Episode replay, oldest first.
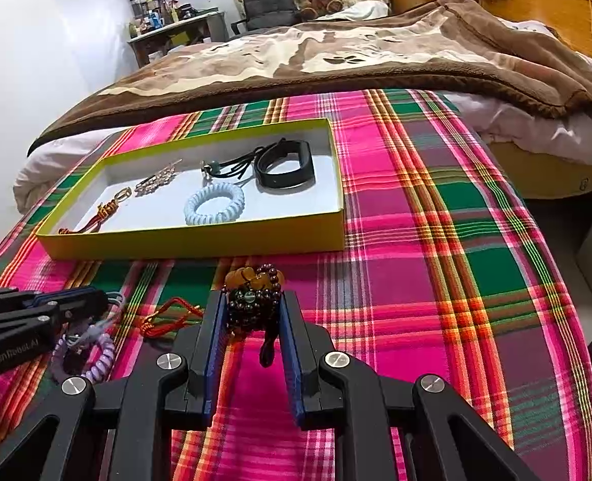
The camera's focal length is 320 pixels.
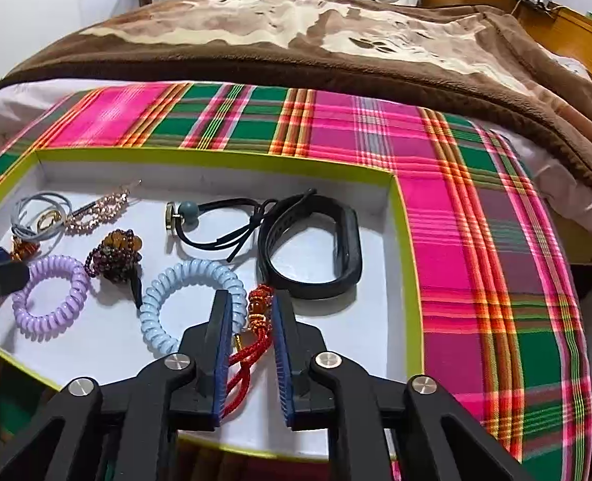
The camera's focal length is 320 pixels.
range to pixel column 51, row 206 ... 185 millimetres
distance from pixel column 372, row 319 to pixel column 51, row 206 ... 234 millimetres
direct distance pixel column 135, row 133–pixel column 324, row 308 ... 232 millimetres
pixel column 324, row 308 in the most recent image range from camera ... 154 millimetres
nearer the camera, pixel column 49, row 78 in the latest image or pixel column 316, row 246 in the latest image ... pixel column 316, row 246 in the latest image
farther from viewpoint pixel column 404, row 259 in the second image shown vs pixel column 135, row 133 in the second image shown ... pixel column 135, row 133 in the second image shown
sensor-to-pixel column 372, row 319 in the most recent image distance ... 152 millimetres
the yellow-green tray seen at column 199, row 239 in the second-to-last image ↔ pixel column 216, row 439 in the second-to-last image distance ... 130 millimetres
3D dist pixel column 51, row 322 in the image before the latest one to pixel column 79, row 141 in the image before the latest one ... 679 millimetres
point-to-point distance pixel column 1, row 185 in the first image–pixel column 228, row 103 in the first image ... 1324 millimetres
